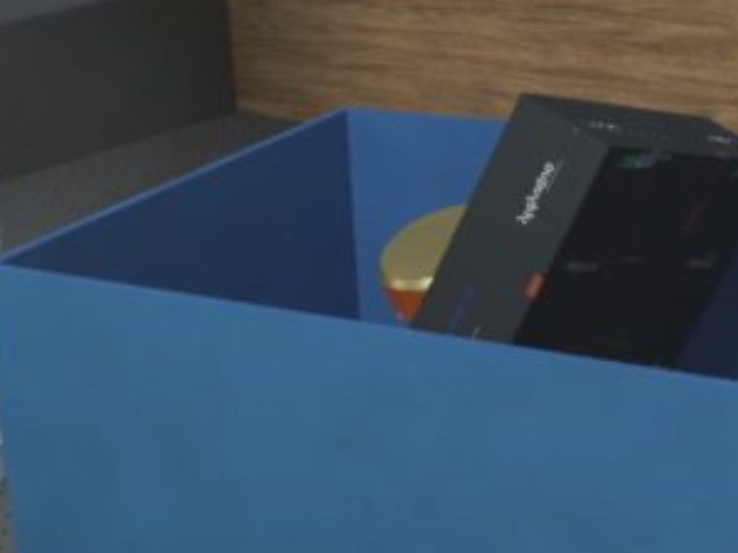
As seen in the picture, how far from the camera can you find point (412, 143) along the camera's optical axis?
1241 mm

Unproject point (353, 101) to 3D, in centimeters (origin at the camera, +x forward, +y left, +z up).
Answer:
(209.5, 2.0, 21.9)

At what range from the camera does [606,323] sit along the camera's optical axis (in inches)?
37.93

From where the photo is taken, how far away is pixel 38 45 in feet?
6.47

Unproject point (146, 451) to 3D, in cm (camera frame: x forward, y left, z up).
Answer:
(92.7, 12.4, -9.7)

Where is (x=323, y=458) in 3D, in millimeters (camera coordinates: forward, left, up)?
(860, 24, -94)

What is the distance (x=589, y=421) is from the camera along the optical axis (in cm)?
76.9

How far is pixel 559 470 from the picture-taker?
0.79 metres

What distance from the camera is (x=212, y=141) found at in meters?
2.10

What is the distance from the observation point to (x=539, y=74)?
1.89 m

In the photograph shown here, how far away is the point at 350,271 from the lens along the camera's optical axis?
4.251ft

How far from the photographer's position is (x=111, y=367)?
92.0cm
